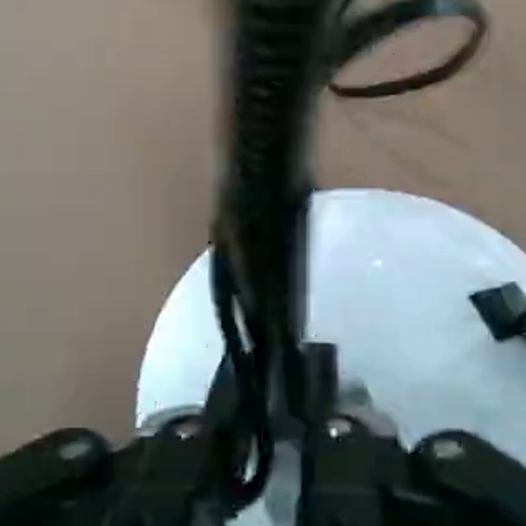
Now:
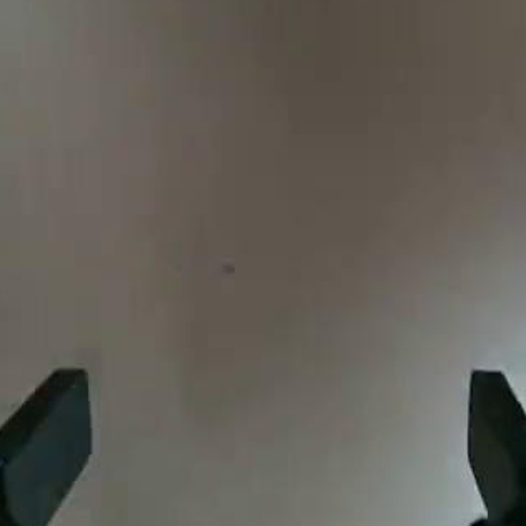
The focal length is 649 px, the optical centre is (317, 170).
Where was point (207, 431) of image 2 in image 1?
out of view
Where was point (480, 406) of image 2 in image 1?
on the gripper
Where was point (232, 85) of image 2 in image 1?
out of view
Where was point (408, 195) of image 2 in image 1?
out of view
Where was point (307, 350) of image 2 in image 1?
out of view
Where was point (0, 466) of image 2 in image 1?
on the gripper
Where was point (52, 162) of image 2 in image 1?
out of view
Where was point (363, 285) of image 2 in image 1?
out of view
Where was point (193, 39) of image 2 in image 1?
out of view
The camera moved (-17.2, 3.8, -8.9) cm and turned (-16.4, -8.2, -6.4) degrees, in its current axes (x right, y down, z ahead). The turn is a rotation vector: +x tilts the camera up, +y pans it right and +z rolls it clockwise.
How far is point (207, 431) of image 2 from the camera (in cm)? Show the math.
Match in image 1: out of view, so can't triangulate
Estimated depth: about 23.9 cm
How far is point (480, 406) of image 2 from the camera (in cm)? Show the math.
Match in image 1: it moves with the camera, so can't triangulate
Estimated depth: about 12.7 cm
